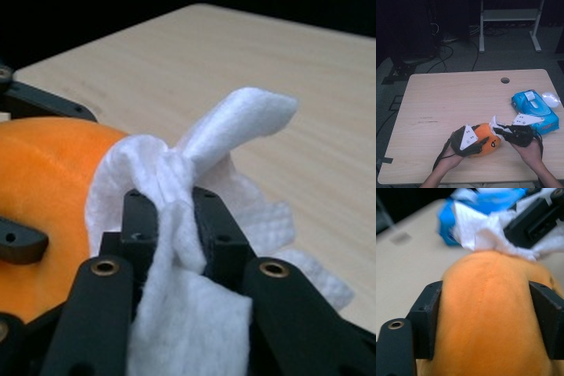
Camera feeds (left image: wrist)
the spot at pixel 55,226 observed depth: 10.2 cm
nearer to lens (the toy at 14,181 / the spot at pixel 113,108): the toy at 14,181
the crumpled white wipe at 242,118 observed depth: 11.5 cm
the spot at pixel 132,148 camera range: 10.5 cm
